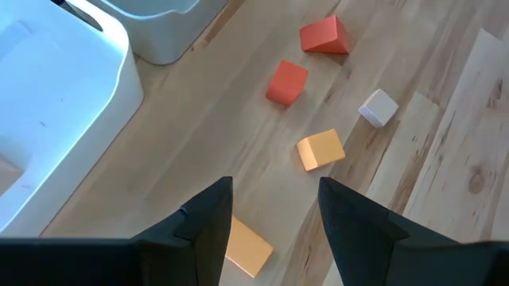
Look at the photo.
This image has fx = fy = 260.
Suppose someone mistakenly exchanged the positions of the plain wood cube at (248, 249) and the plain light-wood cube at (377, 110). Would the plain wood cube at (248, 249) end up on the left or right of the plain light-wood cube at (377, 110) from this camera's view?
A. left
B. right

B

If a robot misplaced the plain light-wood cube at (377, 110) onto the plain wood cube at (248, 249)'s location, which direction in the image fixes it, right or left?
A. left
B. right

B

